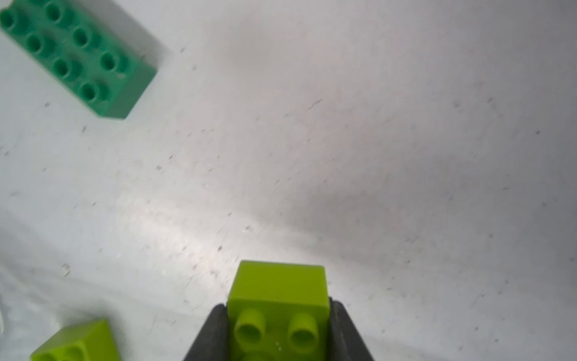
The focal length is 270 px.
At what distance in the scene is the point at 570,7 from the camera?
0.432 feet

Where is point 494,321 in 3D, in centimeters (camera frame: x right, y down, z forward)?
(11.1, 7.0, 15.5)

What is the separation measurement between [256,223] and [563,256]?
0.161 meters

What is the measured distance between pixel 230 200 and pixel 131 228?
0.058m

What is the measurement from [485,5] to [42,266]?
271mm

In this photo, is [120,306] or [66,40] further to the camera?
[120,306]

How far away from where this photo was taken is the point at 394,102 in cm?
13.8

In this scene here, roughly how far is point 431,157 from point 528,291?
0.279ft

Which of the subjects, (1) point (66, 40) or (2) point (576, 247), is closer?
(1) point (66, 40)

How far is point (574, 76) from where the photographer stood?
13.6 cm

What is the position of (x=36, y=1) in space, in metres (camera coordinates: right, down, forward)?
(-0.115, -0.076, 0.113)

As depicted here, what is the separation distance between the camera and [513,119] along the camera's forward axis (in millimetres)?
140

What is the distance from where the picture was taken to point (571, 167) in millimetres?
143

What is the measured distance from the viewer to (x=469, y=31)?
0.134 m

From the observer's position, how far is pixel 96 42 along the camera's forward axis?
0.386 ft

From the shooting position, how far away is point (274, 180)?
14.5 cm

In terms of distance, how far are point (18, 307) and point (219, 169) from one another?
145 mm

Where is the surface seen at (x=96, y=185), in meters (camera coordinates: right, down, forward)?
(-0.106, 0.002, 0.145)

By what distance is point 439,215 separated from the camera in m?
0.147

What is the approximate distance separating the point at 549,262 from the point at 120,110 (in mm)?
234

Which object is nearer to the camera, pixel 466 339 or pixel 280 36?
pixel 280 36
